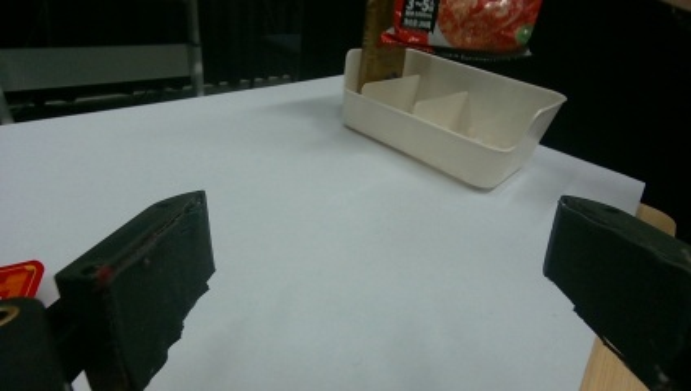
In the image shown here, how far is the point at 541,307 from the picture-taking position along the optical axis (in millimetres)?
247

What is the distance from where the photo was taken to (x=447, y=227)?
0.311m

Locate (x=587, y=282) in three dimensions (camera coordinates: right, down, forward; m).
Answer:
(0.054, 0.019, 0.079)

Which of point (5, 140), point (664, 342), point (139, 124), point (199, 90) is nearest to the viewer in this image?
point (664, 342)

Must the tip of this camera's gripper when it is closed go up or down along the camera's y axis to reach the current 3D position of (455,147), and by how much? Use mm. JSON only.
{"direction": "up", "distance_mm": 57}

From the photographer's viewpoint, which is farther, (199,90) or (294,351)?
(199,90)

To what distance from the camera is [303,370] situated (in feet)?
0.602

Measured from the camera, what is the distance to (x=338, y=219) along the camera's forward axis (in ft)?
0.978

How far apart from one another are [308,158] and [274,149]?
40 millimetres

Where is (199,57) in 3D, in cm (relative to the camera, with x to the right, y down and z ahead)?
(-70.3, -66.6, 169.5)

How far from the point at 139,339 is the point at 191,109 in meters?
0.432

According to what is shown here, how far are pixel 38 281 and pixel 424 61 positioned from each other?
470 millimetres

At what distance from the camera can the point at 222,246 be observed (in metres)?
0.251

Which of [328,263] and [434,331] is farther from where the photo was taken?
[328,263]

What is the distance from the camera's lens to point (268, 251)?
254mm

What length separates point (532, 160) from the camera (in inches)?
18.38

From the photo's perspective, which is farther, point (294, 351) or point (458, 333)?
point (458, 333)

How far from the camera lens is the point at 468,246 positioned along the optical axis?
29.3 centimetres

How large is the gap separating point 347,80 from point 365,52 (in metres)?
0.039

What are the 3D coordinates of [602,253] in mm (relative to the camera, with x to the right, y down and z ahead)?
(54, 12, 75)

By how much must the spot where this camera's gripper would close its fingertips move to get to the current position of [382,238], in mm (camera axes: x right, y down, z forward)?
(20, 27, 171)

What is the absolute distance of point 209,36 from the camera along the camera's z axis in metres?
2.127

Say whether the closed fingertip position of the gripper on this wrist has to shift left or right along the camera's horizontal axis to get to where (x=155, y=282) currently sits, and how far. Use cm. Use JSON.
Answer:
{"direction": "left", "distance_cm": 4.5}

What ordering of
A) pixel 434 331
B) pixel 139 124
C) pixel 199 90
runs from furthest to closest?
pixel 199 90 > pixel 139 124 > pixel 434 331

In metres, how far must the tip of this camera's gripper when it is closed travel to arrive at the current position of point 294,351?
0.116

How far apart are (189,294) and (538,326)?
23.2 centimetres

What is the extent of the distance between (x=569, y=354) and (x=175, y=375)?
227 mm
